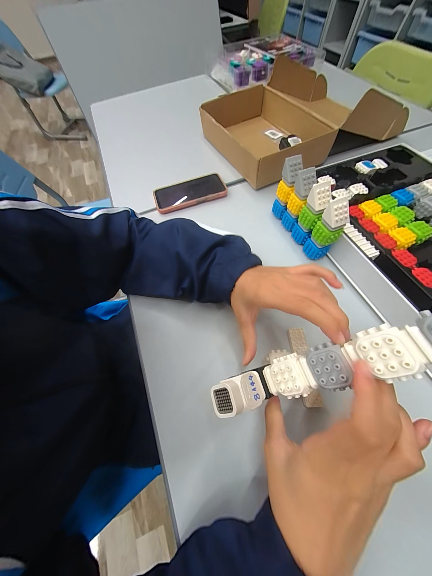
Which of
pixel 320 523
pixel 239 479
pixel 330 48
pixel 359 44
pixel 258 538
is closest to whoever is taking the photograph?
pixel 320 523

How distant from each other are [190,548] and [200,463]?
6.3 cm

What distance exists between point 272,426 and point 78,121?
116.82 inches

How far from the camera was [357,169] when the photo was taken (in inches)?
14.88

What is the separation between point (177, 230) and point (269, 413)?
0.271 meters

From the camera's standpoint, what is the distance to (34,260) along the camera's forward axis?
0.716 feet

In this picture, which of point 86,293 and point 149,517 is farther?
point 149,517

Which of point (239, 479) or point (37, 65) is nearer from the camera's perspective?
point (239, 479)

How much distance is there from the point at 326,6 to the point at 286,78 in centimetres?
188.4

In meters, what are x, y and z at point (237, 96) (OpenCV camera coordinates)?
(0.059, -0.542, 0.518)

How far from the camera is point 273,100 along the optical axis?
19.84 inches

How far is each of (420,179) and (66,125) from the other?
2844 mm

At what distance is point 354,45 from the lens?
4.425 ft

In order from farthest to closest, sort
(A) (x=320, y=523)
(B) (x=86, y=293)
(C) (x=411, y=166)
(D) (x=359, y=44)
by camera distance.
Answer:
(D) (x=359, y=44) > (C) (x=411, y=166) > (B) (x=86, y=293) > (A) (x=320, y=523)

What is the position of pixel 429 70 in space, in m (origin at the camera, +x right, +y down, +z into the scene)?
(0.765, -0.778, 0.658)

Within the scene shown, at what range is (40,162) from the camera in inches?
64.16

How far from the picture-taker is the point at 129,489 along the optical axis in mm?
329

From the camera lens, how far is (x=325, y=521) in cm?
12.5

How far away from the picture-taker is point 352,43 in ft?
4.407

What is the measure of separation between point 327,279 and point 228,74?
2.924 ft

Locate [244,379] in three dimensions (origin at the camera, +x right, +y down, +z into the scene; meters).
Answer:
(0.026, 0.086, 0.171)

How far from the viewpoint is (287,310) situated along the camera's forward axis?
179mm

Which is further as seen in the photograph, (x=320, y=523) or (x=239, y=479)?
(x=239, y=479)
